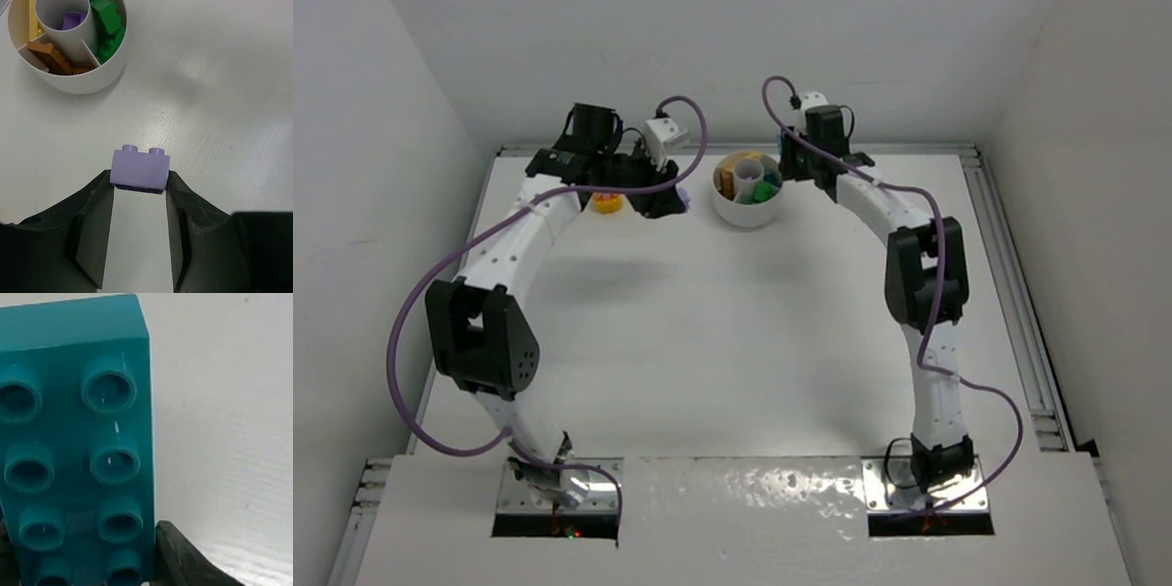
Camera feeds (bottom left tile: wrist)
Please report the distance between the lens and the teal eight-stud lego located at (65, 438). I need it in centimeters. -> 10.3
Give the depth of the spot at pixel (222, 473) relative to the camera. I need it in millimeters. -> 264
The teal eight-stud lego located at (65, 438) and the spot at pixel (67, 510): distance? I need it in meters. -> 0.019
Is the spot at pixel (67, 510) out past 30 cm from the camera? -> No.
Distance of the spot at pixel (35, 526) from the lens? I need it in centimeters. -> 11.5
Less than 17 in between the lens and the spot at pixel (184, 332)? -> Yes.
